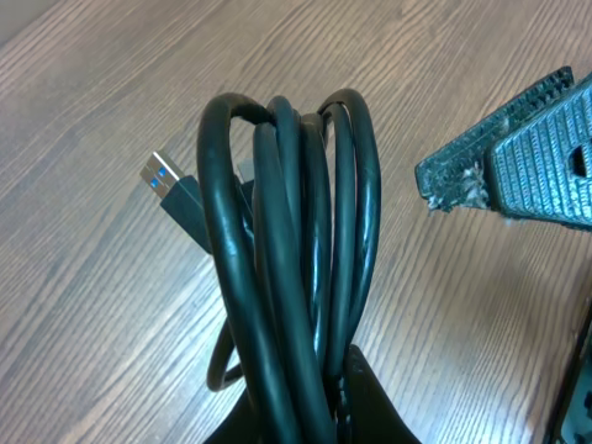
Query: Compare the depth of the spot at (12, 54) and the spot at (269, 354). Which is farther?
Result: the spot at (12, 54)
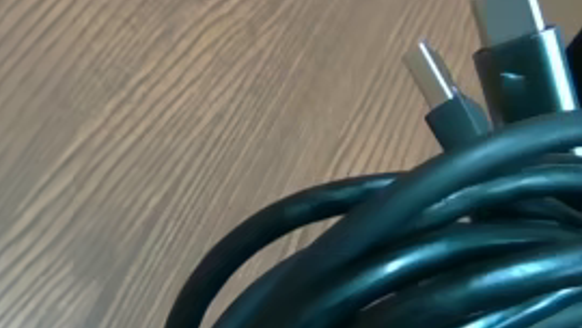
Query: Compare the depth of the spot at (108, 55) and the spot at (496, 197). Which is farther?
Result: the spot at (108, 55)
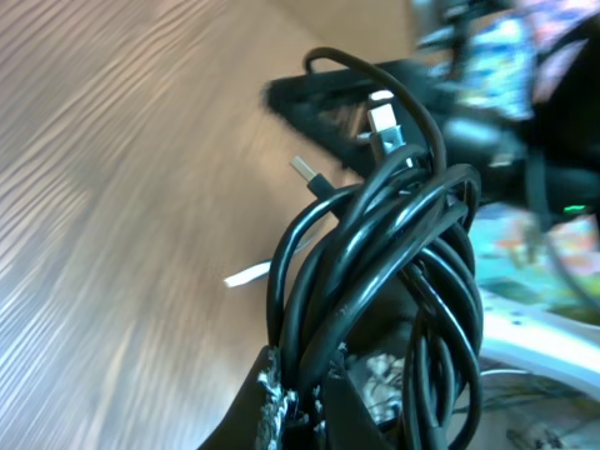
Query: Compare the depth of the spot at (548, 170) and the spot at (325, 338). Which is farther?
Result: the spot at (548, 170)
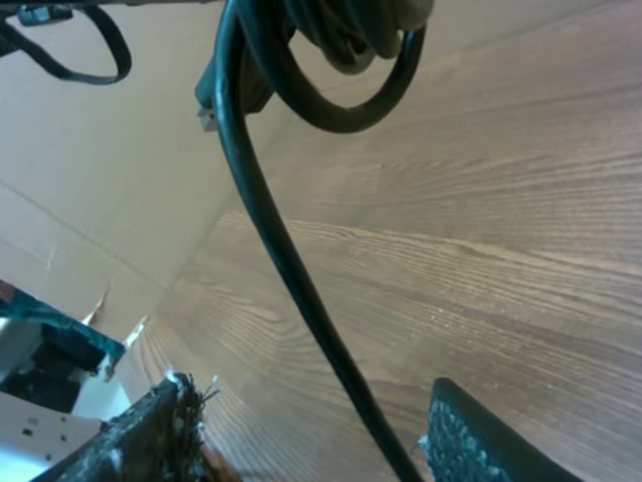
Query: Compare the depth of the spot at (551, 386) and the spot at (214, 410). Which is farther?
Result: the spot at (214, 410)
